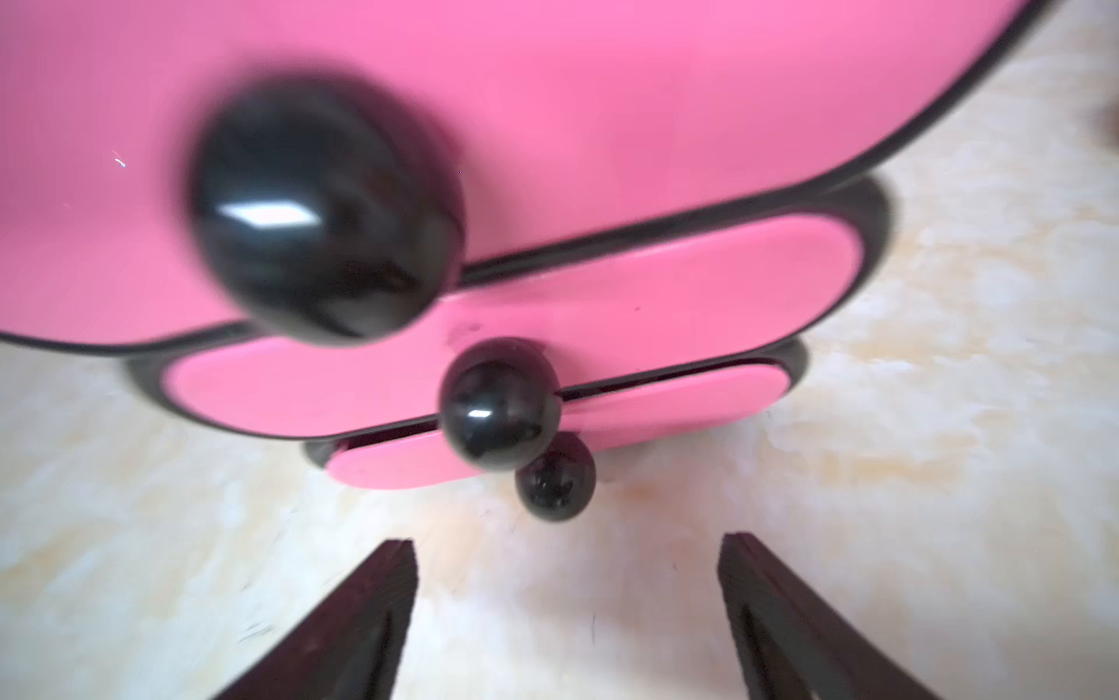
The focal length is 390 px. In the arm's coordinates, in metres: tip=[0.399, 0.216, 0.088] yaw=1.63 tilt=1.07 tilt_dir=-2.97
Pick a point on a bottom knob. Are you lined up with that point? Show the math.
Bottom knob: pixel (557, 479)
Where the gripper would land if lowered vertically: (603, 591)
Offset right in the picture ≈ -0.007 m
Offset up in the picture ≈ 0.027 m
Picture right, in the arm's axes = (cos(yaw), sin(yaw)) = (cos(1.63), sin(1.63)) = (-0.059, 0.998)
Picture up, in the arm's axes = (-sin(yaw), cos(yaw)) = (-0.998, -0.059)
Move = offset right × picture right + offset up × picture up = -0.007 × (-0.059, 0.998) + 0.027 × (-0.998, -0.059) = (-0.027, -0.009) m
Target = tip + move = (0.399, 0.216) + (-0.027, -0.009) = (0.372, 0.207) m
Distance to move = √((-0.027)² + (-0.009)²) = 0.028 m
Lined up (within 0.02 m)? 0.028 ≥ 0.02, so no
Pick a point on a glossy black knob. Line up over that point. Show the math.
Glossy black knob: pixel (324, 202)
Where the gripper would land if lowered vertically: (603, 591)
Offset right in the picture ≈ -0.013 m
Offset up in the picture ≈ 0.029 m
Picture right, in the arm's axes = (cos(yaw), sin(yaw)) = (cos(1.63), sin(1.63)) = (-0.059, 0.998)
Picture up, in the arm's axes = (-sin(yaw), cos(yaw)) = (-0.998, -0.059)
Move = offset right × picture right + offset up × picture up = -0.013 × (-0.059, 0.998) + 0.029 × (-0.998, -0.059) = (-0.028, -0.015) m
Target = tip + move = (0.399, 0.216) + (-0.028, -0.015) = (0.371, 0.201) m
Distance to move = √((-0.028)² + (-0.015)²) = 0.032 m
Lined up already (within 0.02 m)? 0.032 ≥ 0.02, so no
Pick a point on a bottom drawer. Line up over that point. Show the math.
Bottom drawer: pixel (693, 402)
Where the gripper would land if lowered vertically: (603, 591)
Offset right in the picture ≈ 0.040 m
Offset up in the picture ≈ 0.050 m
Picture right, in the arm's axes = (cos(yaw), sin(yaw)) = (cos(1.63), sin(1.63)) = (-0.059, 0.998)
Picture up, in the arm's axes = (-sin(yaw), cos(yaw)) = (-0.998, -0.059)
Move = offset right × picture right + offset up × picture up = 0.040 × (-0.059, 0.998) + 0.050 × (-0.998, -0.059) = (-0.052, 0.037) m
Target = tip + move = (0.399, 0.216) + (-0.052, 0.037) = (0.347, 0.253) m
Distance to move = √((-0.052)² + 0.037²) = 0.064 m
Lined up already (within 0.02 m)? 0.064 ≥ 0.02, so no
